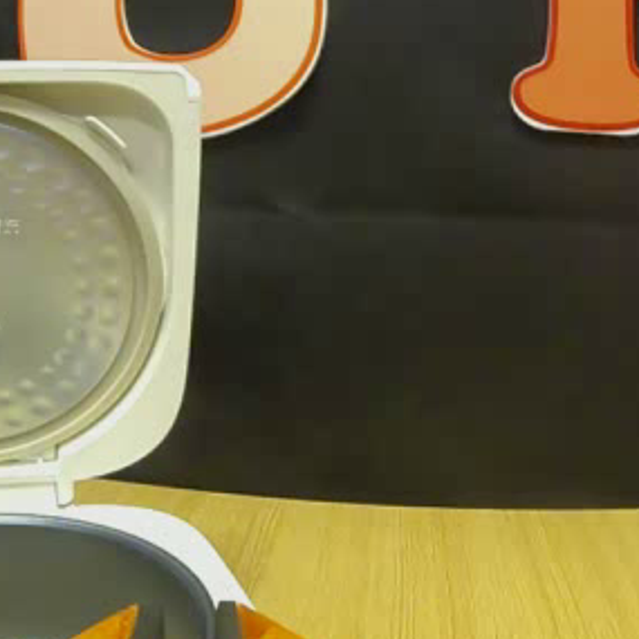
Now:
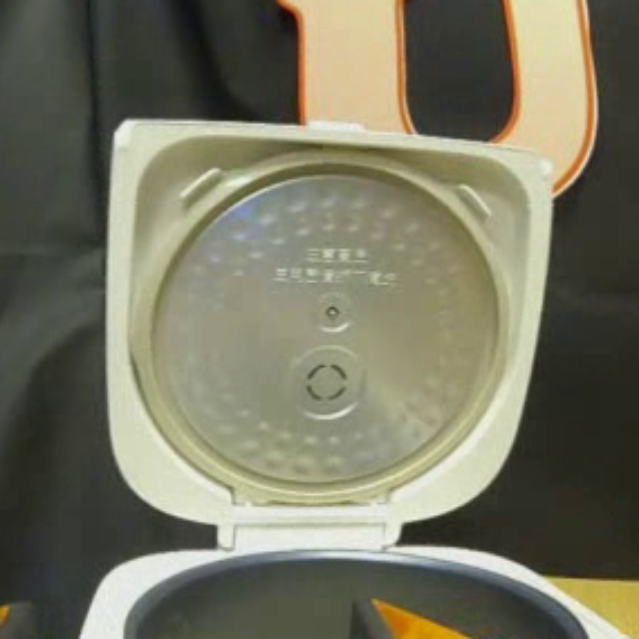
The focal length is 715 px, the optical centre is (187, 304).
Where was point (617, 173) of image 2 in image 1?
[350, 78]
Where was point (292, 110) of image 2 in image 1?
[10, 25]
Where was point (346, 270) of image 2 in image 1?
out of view
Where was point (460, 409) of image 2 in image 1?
[118, 357]
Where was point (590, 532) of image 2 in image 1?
[351, 461]
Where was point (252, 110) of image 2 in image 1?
out of view
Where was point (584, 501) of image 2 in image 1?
[338, 430]
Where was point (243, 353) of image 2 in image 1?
out of view
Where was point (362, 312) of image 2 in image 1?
out of view
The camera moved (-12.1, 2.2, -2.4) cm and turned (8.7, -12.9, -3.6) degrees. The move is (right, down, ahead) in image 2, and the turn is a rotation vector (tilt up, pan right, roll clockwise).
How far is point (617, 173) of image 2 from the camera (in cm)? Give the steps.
In image 1: (350, 78)
Lens distortion: too large to triangulate
Estimated depth ≈ 54.4 cm
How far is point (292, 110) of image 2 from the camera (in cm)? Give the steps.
In image 1: (10, 25)
Lens distortion: too large to triangulate
Estimated depth ≈ 79.1 cm
